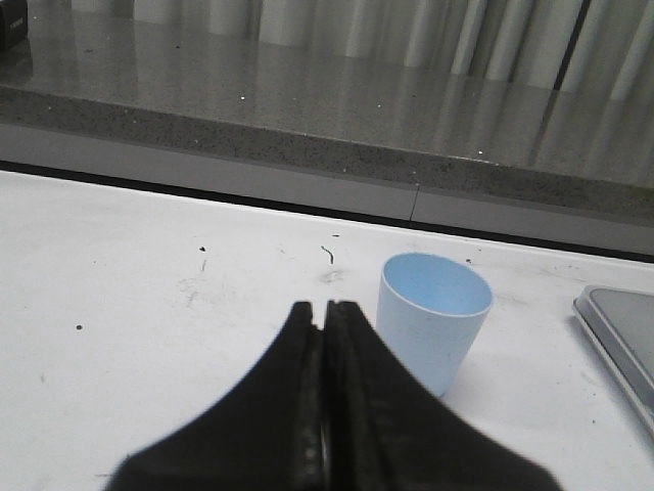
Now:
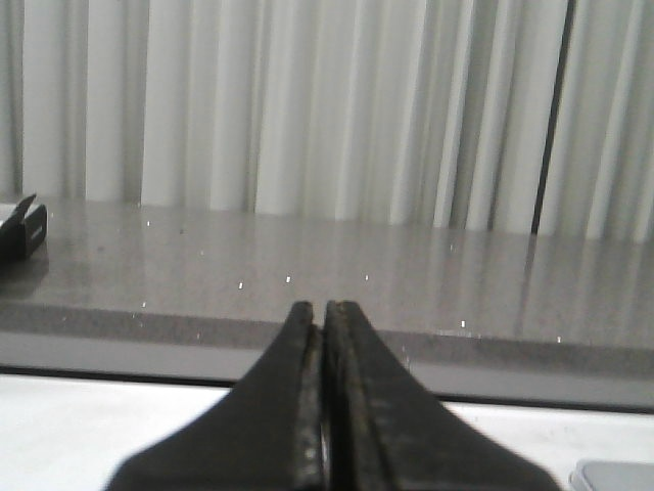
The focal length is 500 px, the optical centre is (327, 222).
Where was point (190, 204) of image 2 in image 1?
[187, 24]
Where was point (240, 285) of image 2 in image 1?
[242, 98]
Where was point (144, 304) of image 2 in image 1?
[137, 101]
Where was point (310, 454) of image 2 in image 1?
on the gripper
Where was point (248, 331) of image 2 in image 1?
[251, 140]
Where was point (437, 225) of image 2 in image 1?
[455, 72]
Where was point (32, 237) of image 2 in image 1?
[11, 27]
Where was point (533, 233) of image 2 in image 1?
[556, 89]
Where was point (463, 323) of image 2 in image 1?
[481, 152]
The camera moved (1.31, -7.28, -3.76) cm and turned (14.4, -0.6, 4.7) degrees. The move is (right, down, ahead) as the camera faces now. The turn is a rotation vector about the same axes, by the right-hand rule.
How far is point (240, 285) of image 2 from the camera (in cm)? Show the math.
Same point in image 1: (242, 98)
Lens distortion: small
Corrected for the turn = (242, 98) rotated by (-14.4, 0.6, -4.7) degrees = (245, 233)
Parallax in y = 233 - 285 = -52 px
Pixels from centre = 233 - 222 = 11 px
Depth = (focal length · move down - pixels from centre · move ahead) / parallax = (500 · (-7.28) - 11 · (-3.76)) / (-52) = (-3640 - (-41.36)) / (-52) = -3598.64 / (-52) = 69.2 cm
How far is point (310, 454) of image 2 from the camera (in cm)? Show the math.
Same point in image 1: it moves with the camera, so can't triangulate
Estimated depth ≈ 6.4 cm
